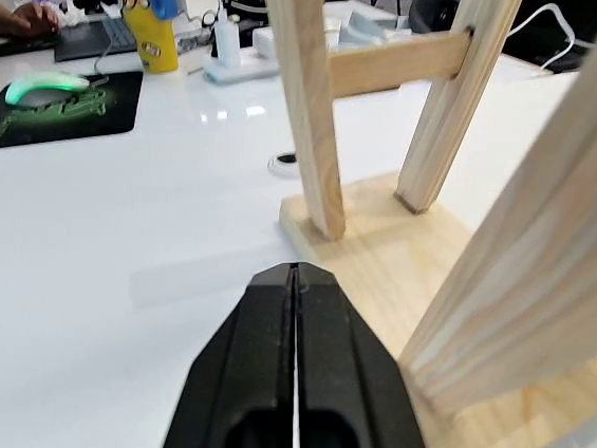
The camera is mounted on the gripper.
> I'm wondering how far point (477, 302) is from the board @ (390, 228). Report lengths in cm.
16
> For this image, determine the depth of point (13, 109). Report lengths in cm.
52
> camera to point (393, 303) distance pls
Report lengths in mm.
215
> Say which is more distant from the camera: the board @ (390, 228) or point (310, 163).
board @ (390, 228)
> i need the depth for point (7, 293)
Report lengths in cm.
25
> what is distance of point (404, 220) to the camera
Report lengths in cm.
28
